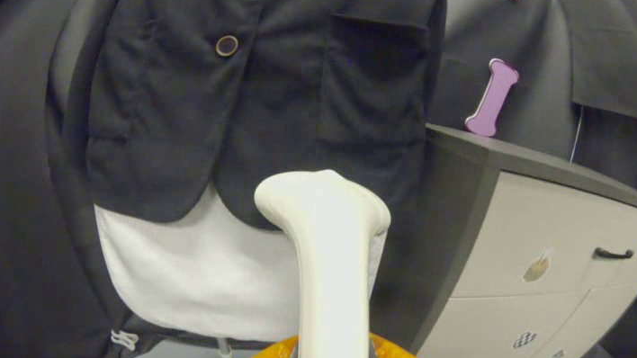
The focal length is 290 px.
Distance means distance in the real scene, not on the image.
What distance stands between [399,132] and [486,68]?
0.721 metres

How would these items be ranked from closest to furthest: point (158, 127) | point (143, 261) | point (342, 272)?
point (342, 272), point (158, 127), point (143, 261)

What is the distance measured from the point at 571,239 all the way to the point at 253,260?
1.146 ft

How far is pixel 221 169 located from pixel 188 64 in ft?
0.392

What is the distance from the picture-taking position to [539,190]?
0.676 feet

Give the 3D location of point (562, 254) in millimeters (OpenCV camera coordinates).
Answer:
(273, 83, 226)

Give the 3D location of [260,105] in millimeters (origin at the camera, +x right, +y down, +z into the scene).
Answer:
(-51, -75, 245)

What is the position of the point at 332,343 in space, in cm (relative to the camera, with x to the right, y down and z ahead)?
(0.5, 7.3, 9.6)

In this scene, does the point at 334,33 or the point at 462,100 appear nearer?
the point at 334,33

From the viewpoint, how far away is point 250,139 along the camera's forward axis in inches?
9.72

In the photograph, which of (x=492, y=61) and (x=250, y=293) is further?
(x=492, y=61)

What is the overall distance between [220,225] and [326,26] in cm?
23.6

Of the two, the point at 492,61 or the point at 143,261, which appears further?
the point at 492,61

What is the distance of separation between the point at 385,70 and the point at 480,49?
70.9cm

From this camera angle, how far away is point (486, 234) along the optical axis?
8.66 inches

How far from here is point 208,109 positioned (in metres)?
0.232

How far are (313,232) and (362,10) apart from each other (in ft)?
0.824

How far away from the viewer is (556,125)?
742mm

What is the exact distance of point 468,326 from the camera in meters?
0.255

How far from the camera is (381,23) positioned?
233 mm

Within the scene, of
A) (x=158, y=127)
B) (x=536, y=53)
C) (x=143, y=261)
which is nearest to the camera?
(x=158, y=127)

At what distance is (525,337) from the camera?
0.885ft

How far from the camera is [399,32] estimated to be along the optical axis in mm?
236
